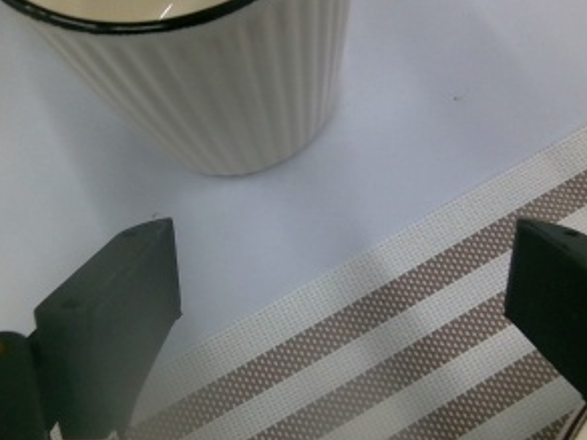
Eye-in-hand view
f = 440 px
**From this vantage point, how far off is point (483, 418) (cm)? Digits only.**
15

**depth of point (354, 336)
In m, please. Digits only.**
0.16

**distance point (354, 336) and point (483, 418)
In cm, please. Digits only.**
5

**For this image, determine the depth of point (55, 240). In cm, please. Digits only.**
17

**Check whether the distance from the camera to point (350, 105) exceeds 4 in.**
Yes.

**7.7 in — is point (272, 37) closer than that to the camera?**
Yes.

